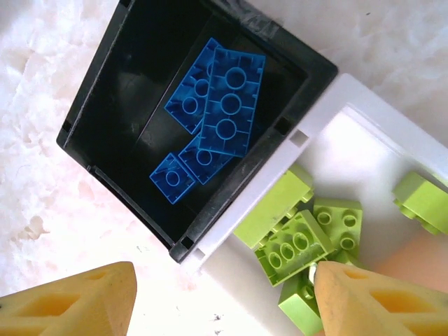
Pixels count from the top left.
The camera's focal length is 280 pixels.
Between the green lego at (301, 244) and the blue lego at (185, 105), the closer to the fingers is the green lego.
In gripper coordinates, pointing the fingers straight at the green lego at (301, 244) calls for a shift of 5.3 cm to the right and 5.7 cm down.
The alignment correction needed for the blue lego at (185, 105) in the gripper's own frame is 2.9 cm to the left and 2.6 cm up.
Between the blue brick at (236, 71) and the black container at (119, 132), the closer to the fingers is the blue brick.
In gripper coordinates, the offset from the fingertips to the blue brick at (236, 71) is 0.8 cm to the right, 5.3 cm up and 11.4 cm forward.
